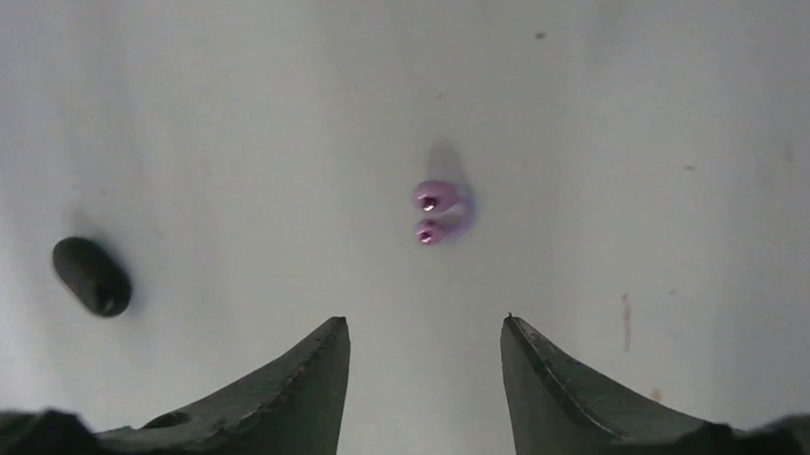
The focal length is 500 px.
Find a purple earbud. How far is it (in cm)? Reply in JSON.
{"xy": [441, 197], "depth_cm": 21.9}
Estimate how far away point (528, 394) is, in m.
0.106
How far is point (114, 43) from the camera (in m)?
0.294
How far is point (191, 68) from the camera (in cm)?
27.2
